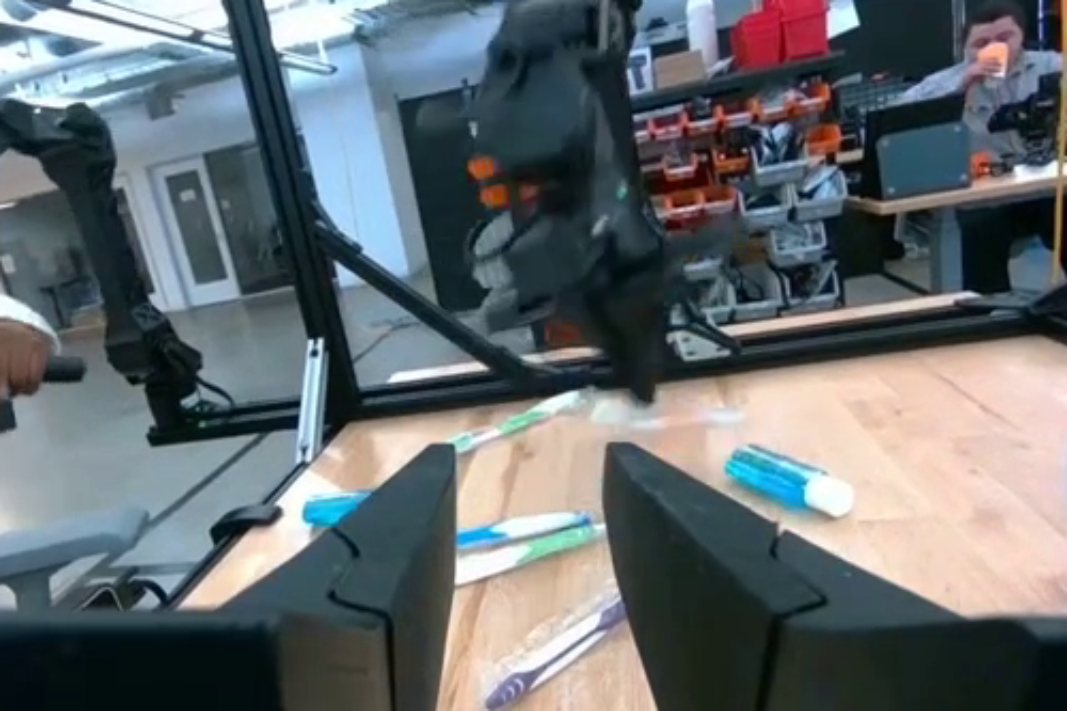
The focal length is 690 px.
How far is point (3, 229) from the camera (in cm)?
440.1
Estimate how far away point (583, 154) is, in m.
0.383
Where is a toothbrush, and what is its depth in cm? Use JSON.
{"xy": [481, 564], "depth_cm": 46.3}
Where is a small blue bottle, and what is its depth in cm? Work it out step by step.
Pixel: (773, 475)
Endpoints: (727, 459), (851, 505)
Span in the image = √((851 − 727)² + (505 − 459)²) = 132 px
Real span ≈ 8.7 cm
Depth = focal length × real span / span in the image = 690 × 8.7 / 132 = 45.5 cm
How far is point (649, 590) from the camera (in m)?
0.086
